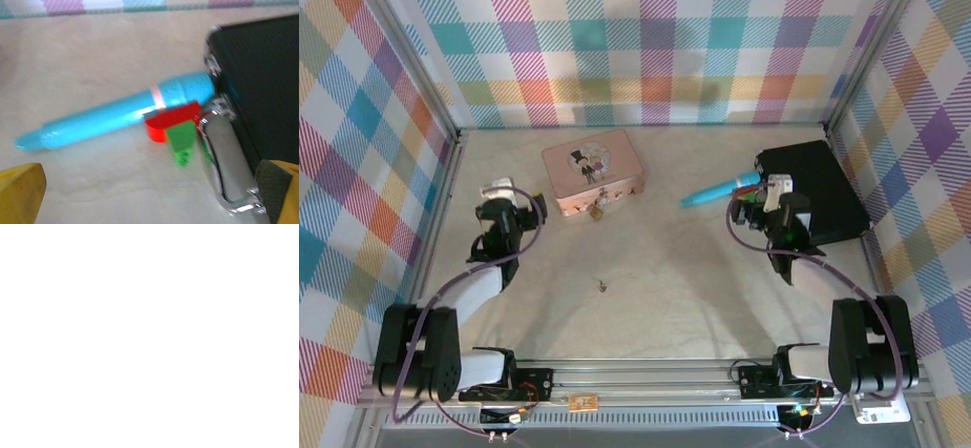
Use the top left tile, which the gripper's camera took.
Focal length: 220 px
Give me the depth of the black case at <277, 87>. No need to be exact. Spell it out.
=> Two hundred one millimetres.
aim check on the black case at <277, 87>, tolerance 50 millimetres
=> No.
